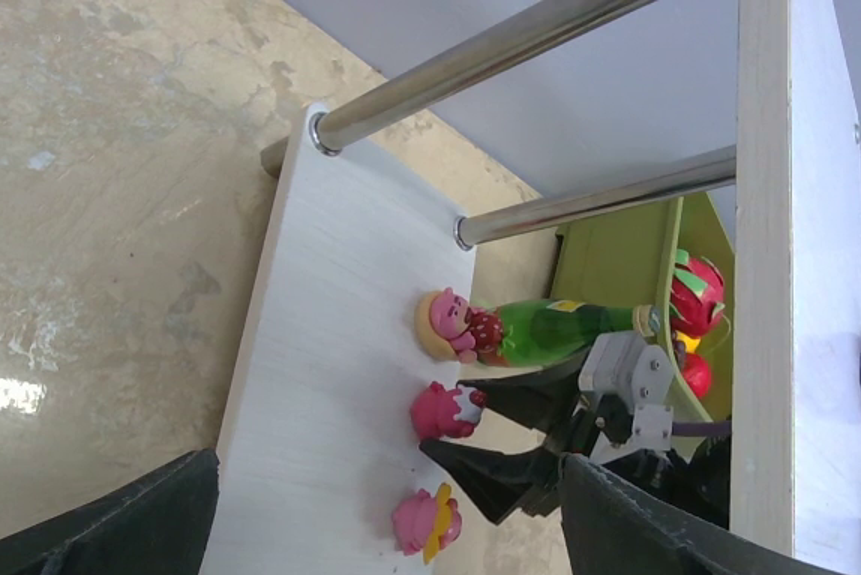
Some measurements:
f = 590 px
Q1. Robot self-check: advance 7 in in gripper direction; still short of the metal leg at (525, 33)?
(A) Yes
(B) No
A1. A

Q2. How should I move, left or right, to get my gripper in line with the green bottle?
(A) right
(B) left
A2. A

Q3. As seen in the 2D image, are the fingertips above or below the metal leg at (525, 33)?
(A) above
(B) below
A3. B

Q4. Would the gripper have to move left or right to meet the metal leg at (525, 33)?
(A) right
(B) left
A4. A

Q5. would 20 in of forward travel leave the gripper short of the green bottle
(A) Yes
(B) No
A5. B

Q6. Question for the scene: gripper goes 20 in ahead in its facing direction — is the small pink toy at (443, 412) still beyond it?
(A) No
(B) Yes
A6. A

